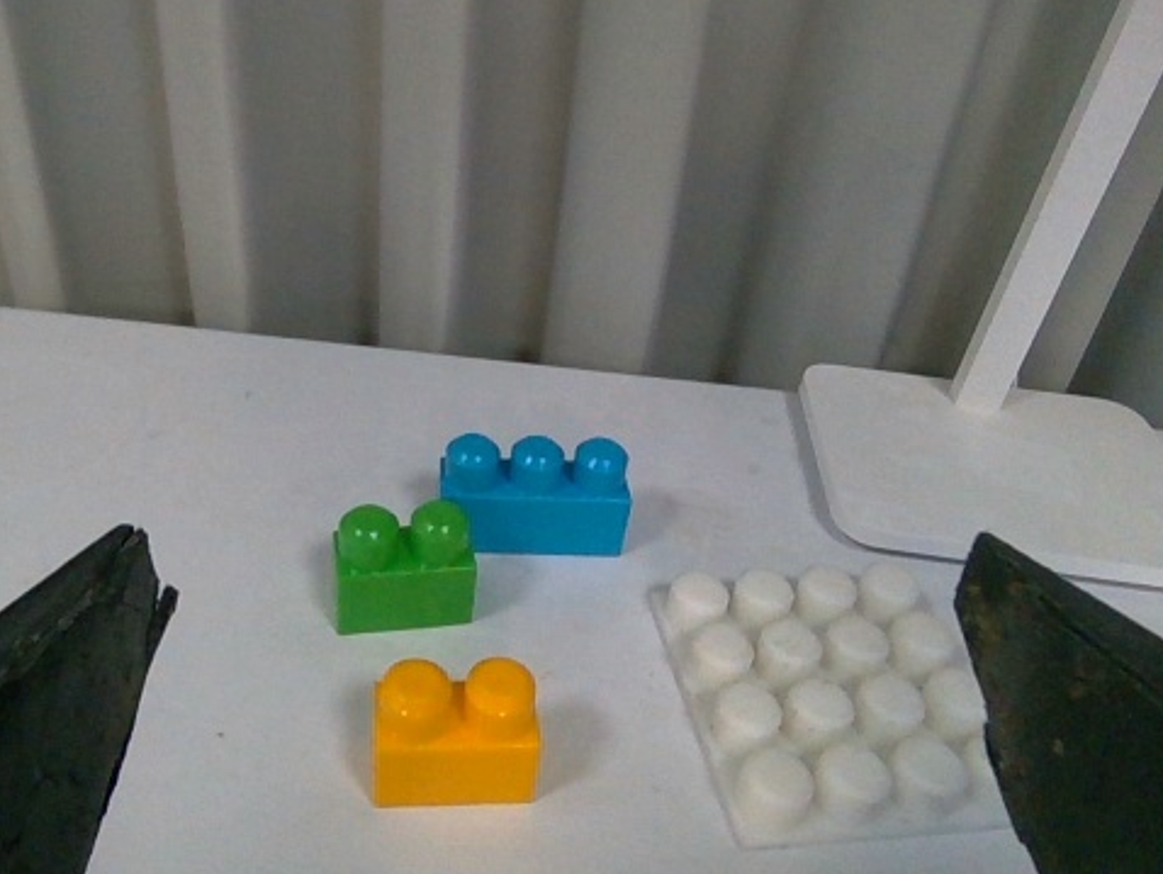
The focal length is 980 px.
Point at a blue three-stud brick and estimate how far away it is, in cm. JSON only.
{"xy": [536, 495], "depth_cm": 48.8}
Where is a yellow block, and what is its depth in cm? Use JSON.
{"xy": [458, 736], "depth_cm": 36.7}
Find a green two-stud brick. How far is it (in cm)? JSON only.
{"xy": [405, 568], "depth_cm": 44.0}
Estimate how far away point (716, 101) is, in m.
0.616
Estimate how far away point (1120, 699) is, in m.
0.077
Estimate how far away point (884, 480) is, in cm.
55.2
